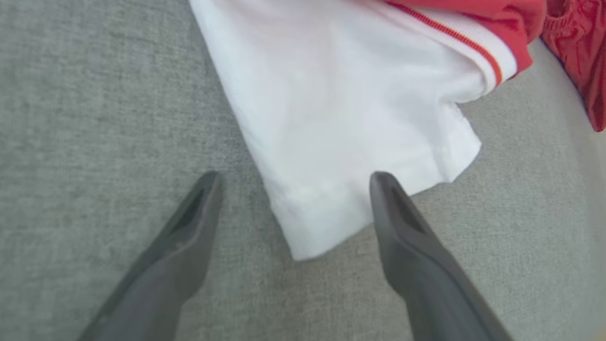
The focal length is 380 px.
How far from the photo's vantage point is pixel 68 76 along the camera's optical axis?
77 mm

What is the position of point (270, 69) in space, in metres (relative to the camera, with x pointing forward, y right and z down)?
(0.108, -0.009, -0.030)

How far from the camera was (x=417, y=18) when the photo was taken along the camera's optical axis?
13.2 centimetres

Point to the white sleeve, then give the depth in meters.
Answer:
[339, 109], 0.124 meters

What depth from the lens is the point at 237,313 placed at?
0.303ft

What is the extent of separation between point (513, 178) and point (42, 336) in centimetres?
22.4

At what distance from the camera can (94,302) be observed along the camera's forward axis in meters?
0.073

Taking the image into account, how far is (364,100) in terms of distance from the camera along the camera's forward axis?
0.436 feet

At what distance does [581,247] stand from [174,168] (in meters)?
0.307

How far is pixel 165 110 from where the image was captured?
0.293 feet

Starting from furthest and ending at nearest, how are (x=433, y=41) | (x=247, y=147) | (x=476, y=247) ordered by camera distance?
(x=476, y=247) → (x=433, y=41) → (x=247, y=147)

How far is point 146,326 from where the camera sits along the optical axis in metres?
0.063

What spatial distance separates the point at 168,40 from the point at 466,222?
14.3cm

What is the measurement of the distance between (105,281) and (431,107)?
12.3 cm

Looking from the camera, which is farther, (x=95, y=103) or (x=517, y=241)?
(x=517, y=241)

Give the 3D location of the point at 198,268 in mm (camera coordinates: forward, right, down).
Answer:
(81, -23, 22)

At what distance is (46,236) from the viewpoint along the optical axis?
7.0 cm

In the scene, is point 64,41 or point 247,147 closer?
point 64,41
